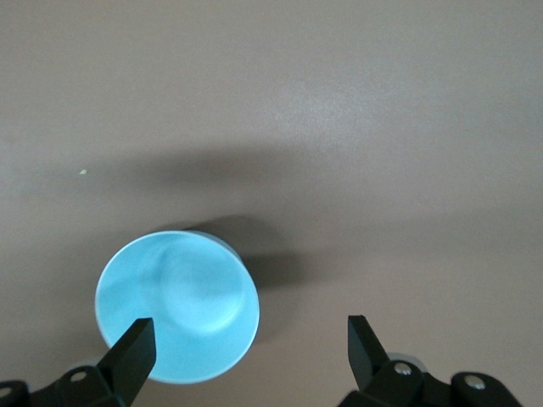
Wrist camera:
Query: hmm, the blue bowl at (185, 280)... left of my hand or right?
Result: left
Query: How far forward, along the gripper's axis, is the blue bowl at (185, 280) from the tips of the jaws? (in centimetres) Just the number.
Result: 11.9
